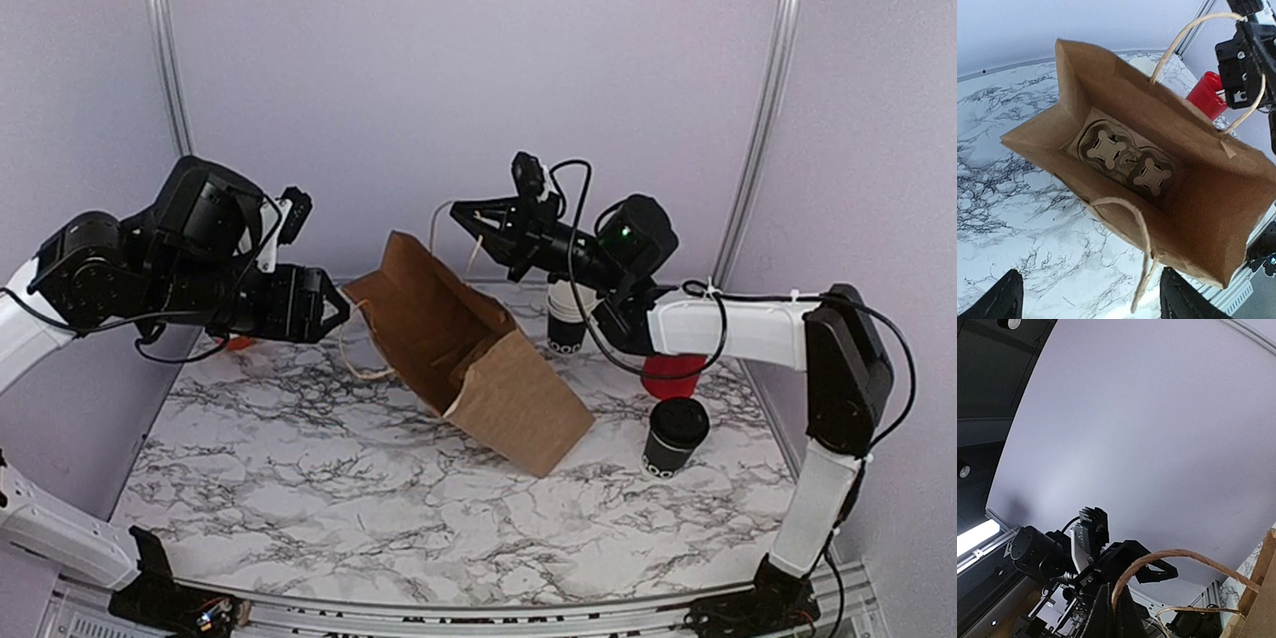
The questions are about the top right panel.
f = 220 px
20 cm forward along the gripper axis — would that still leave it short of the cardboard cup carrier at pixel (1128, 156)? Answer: yes
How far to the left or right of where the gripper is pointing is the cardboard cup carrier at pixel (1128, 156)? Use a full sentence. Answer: The lateral shift required before the jaws line up with the cardboard cup carrier at pixel (1128, 156) is 0.077 m to the right.
